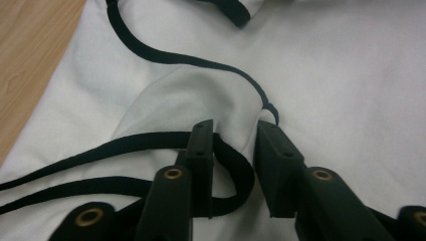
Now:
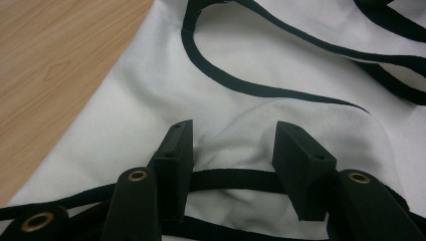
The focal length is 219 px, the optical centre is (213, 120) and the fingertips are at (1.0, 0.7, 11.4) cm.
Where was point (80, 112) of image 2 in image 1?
[35, 108]
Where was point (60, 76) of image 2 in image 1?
[20, 86]
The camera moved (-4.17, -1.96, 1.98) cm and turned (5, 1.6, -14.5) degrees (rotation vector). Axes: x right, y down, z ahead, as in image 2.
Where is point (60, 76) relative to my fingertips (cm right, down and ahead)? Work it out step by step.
In image 1: (20, 86)
Lens distortion: small
Corrected for the turn = (20, 86) rotated by (-5, -1.6, 14.5) degrees = (25, 57)
Shift in x = 25 - 60 = -35 px
Pixels from centre = 25 - 213 = -188 px
Depth = (focal length * move right - pixels from centre * move ahead) / shift = (219 * (-4.17) - (-188) * 1.98) / (-35) = (-913.23 - (-372.24)) / (-35) = -540.99 / (-35) = 15.5 cm
Right of the camera = (x - centre x) * depth / focal length = (60 - 213) * 15.5 / 219 = -10.8 cm
Down from the camera = (y - centre y) * depth / focal length = (76 - 120) * 15.5 / 219 = -3.1 cm
From the fingertips = (right, down, depth) - fingertips = (-10.8, -3.1, 15.5) - (1.0, 0.7, 11.4) = (-11.8, -3.8, 4.1) cm
Between the fingers? no
